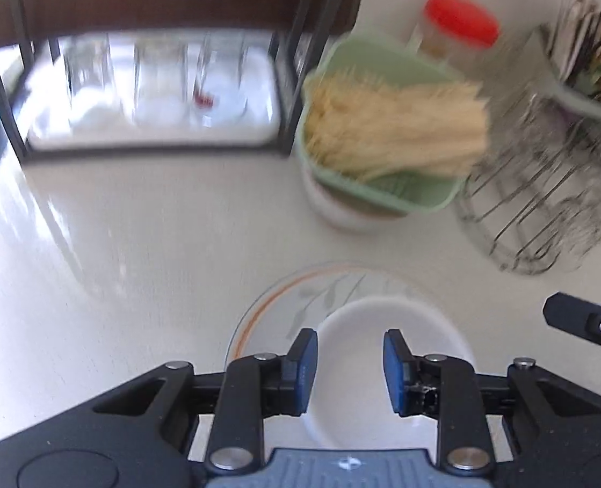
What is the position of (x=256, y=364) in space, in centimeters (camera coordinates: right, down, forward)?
(-1.2, 3.1, 10.0)

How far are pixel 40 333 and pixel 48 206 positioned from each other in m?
0.122

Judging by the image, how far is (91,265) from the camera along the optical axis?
1.026 feet

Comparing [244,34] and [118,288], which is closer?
[118,288]

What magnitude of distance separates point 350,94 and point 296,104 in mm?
69

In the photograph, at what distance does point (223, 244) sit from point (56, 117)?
0.240 meters

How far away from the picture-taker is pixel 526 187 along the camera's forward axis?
48.4 cm

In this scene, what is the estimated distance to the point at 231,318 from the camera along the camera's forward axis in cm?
32.1

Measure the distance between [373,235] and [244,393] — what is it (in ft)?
1.055

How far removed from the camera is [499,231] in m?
0.435

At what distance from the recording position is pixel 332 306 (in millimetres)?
309

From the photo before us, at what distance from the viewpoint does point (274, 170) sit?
405 millimetres

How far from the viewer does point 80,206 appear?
1.104ft

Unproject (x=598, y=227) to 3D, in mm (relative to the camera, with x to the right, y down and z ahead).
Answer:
(328, -19, 358)

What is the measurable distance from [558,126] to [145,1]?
0.444 meters

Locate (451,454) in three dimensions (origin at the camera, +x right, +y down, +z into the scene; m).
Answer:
(0.024, 0.036, 0.058)

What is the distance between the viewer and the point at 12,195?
1.062 ft

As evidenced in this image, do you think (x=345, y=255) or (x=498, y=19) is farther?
(x=498, y=19)

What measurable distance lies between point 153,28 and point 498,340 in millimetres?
457

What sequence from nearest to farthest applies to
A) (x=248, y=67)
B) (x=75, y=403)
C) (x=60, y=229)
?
(x=75, y=403), (x=60, y=229), (x=248, y=67)

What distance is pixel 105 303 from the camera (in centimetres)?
30.1

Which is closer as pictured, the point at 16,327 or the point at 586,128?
the point at 16,327

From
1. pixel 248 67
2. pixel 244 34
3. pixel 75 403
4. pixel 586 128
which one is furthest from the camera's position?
pixel 586 128
